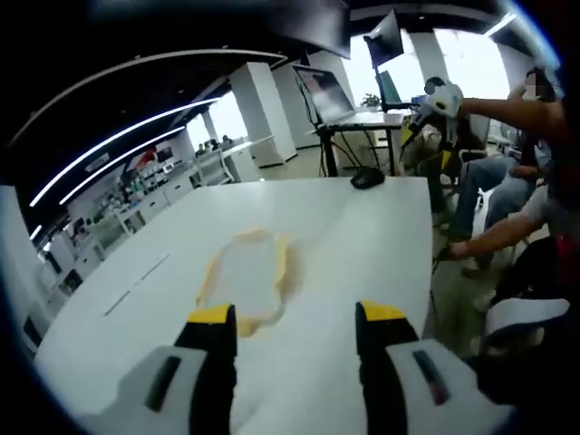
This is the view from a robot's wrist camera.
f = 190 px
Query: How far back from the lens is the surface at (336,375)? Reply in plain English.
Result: Relative to the camera, the surface at (336,375) sits at a depth of 136 mm.
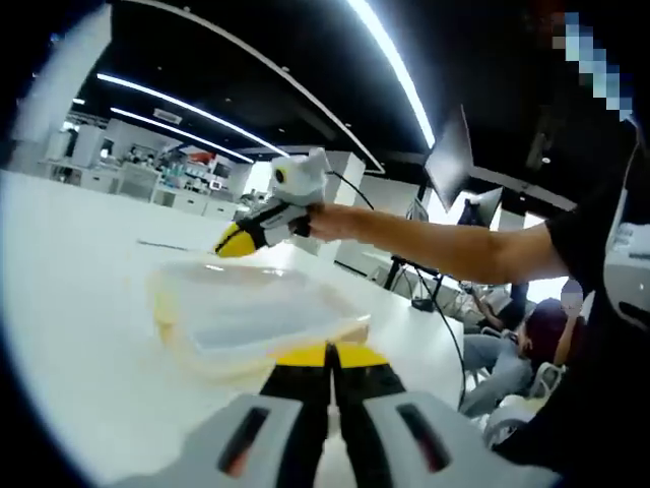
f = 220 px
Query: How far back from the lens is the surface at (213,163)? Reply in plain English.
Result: Relative to the camera, the surface at (213,163) sits at a depth of 4387 mm.
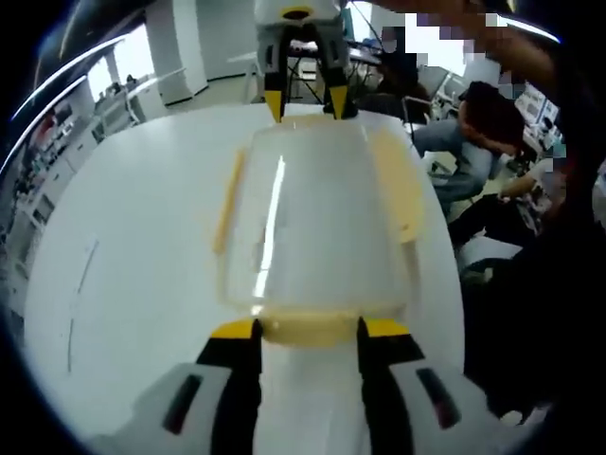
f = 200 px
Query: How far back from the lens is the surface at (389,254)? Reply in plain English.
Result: Relative to the camera, the surface at (389,254) sits at a depth of 161 mm.
